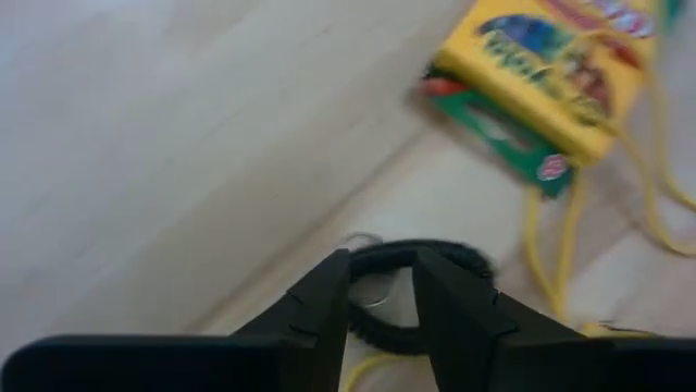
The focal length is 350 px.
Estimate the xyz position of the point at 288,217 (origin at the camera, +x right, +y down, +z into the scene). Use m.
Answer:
(-0.022, 0.006, 0.125)

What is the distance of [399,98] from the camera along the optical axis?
135 mm

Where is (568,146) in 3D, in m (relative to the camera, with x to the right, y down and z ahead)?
(0.081, -0.020, 0.129)

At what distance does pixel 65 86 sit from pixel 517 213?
17.0cm

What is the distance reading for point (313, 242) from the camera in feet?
0.411

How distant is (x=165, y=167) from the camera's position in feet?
0.401

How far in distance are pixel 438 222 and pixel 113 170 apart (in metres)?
0.116

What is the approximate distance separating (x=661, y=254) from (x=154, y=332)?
0.634ft

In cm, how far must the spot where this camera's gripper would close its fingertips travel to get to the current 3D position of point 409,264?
1.8

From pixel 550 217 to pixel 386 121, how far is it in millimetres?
74

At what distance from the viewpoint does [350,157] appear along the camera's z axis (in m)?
0.130

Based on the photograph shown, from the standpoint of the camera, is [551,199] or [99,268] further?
[551,199]

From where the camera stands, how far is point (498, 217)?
0.134m

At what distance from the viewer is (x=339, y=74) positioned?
0.134 metres

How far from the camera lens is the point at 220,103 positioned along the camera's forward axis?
0.127 meters

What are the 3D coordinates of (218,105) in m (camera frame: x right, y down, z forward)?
(-0.048, -0.034, 0.127)

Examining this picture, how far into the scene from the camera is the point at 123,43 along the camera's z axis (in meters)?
0.126

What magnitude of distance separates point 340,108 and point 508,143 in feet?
0.209

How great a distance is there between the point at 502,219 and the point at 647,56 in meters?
0.087

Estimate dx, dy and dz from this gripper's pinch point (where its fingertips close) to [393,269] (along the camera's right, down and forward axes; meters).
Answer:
(0.005, 0.005, 0.014)

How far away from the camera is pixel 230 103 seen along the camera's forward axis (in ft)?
0.419

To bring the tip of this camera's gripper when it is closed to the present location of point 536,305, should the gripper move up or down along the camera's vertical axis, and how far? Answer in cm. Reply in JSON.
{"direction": "down", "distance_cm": 2.1}

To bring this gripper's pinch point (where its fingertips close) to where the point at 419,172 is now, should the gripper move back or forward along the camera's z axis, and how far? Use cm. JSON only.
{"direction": "forward", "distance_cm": 2.3}
